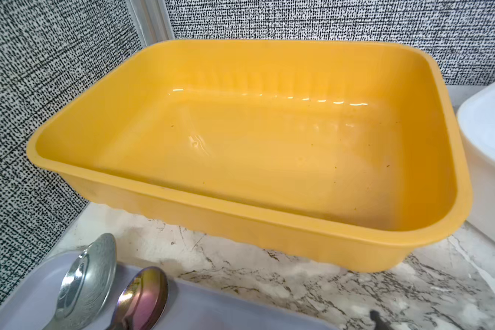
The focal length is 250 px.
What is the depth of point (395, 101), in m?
0.281
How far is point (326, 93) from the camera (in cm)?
30.7
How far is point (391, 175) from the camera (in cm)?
23.7
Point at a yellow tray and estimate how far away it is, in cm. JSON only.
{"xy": [291, 147], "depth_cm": 27.4}
